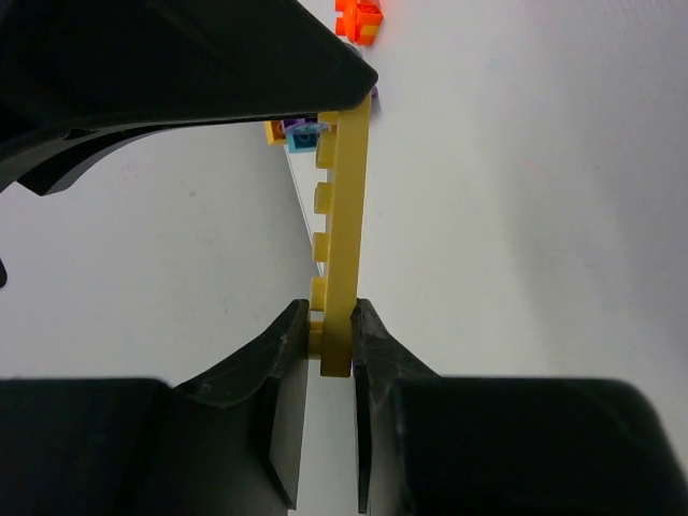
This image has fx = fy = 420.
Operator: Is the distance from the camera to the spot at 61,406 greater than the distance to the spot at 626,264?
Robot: no
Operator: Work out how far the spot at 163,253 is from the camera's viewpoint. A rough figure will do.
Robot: 0.59 metres
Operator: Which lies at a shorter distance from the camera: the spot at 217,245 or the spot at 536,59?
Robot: the spot at 536,59
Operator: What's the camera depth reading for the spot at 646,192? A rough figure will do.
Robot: 0.21 metres
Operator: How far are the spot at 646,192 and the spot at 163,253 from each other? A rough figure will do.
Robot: 0.56 metres
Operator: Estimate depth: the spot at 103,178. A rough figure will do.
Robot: 0.58 metres
